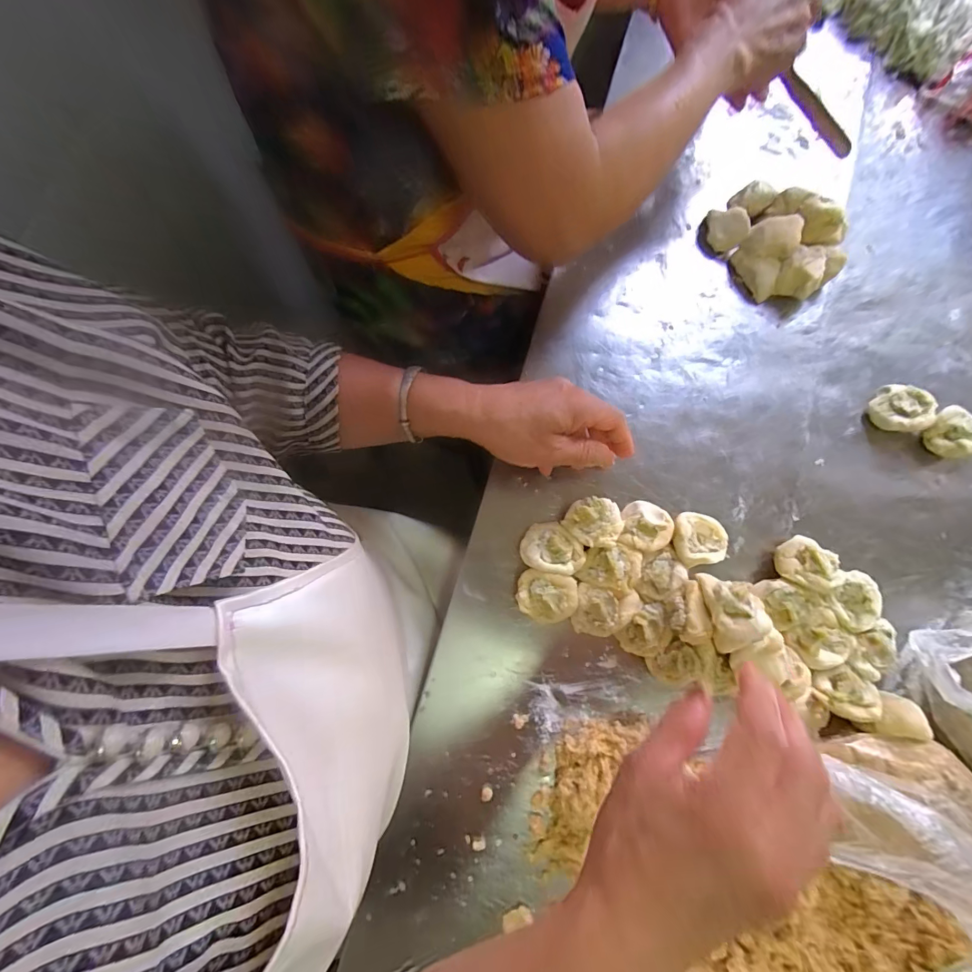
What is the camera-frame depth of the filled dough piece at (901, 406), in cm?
40.9
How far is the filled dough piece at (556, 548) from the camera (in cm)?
38.7
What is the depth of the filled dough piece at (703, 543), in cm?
38.5
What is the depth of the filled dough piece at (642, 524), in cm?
38.8
